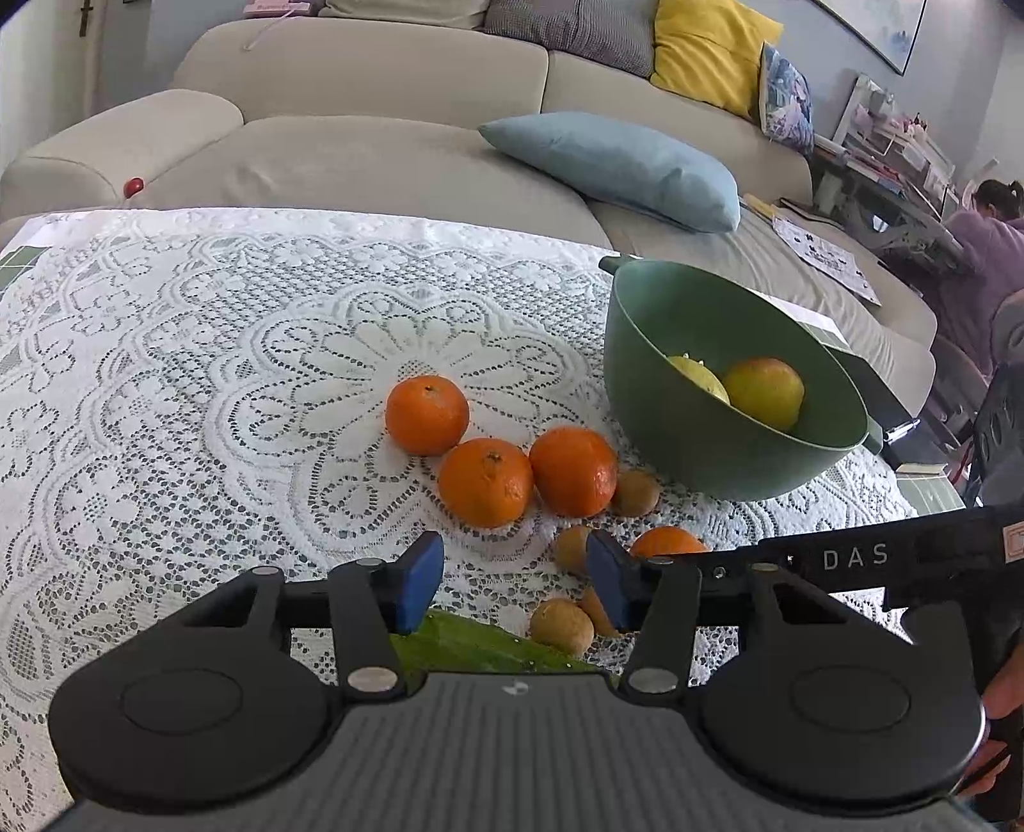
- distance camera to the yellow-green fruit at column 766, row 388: 302 mm
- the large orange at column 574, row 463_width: 41 mm
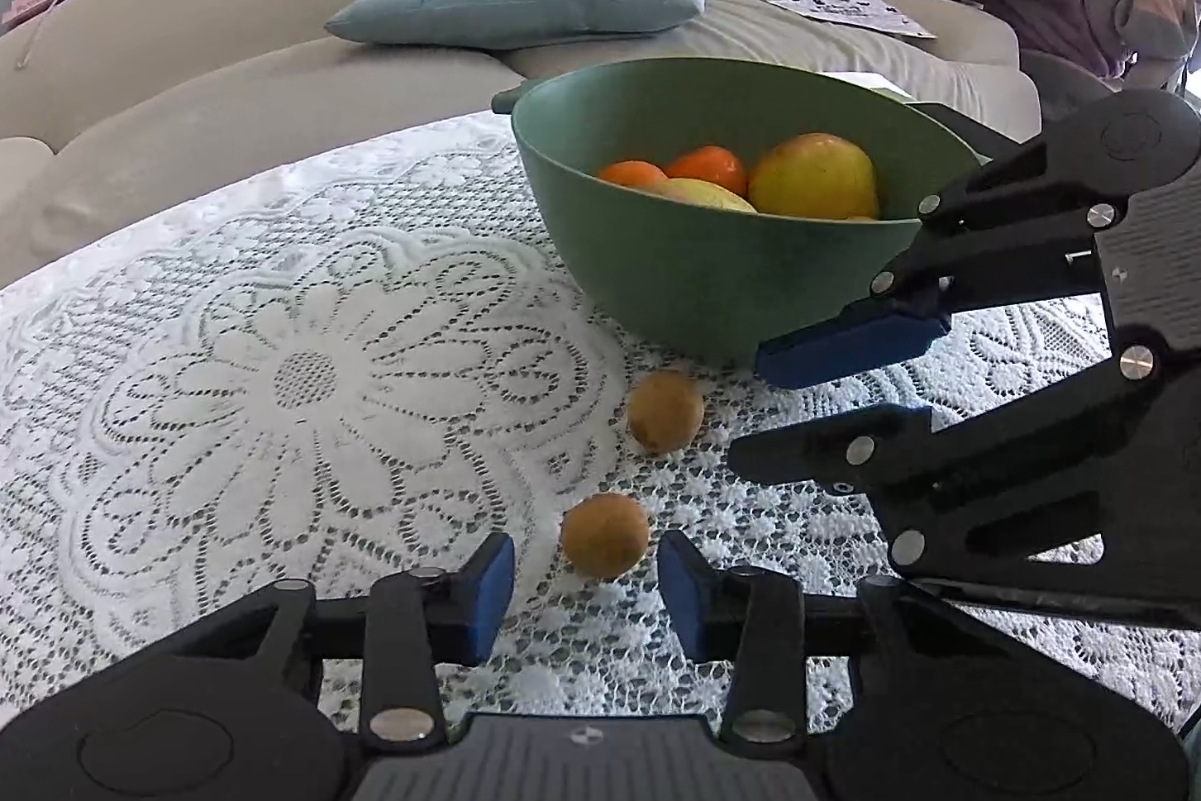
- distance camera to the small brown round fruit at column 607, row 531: 162 mm
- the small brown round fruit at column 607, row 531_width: 24 mm
